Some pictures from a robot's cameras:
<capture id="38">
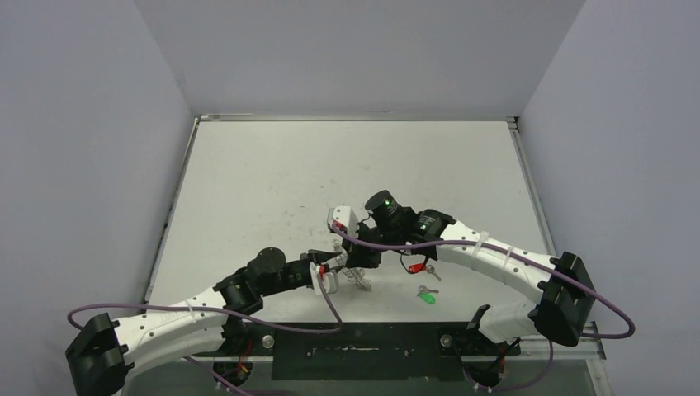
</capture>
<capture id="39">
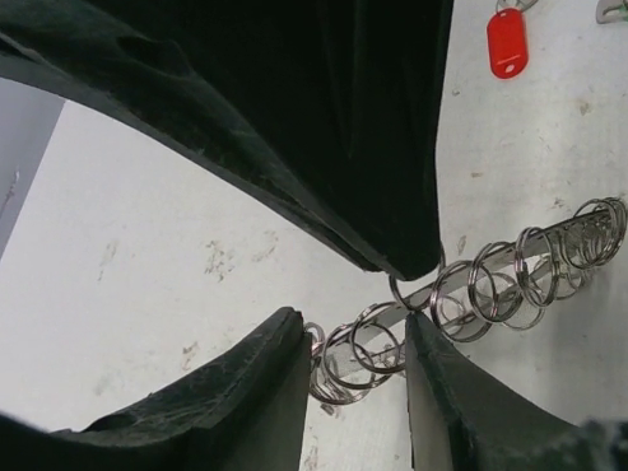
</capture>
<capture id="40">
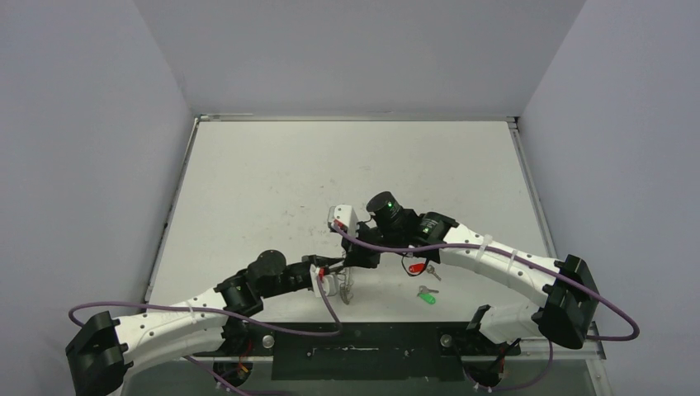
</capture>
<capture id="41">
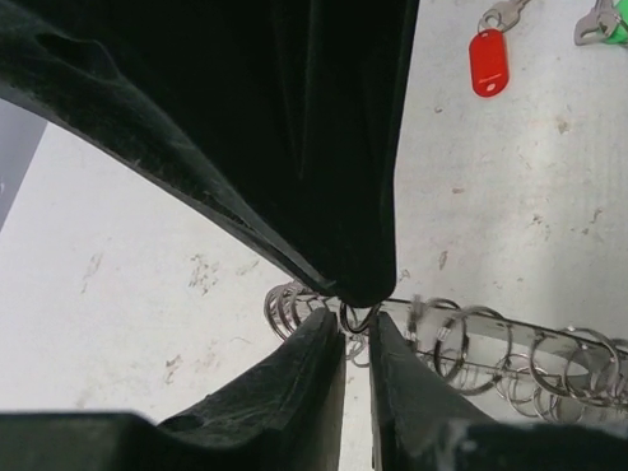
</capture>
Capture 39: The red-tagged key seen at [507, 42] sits thirteen inches from the camera.
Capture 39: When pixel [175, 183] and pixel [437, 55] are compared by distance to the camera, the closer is pixel [437, 55].
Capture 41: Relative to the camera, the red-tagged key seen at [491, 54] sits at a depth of thirteen inches.
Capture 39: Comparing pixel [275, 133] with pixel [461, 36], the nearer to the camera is pixel [275, 133].
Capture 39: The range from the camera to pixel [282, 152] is four inches.
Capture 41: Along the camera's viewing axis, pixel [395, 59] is four inches out.
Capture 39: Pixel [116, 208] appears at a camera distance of twenty-one inches.
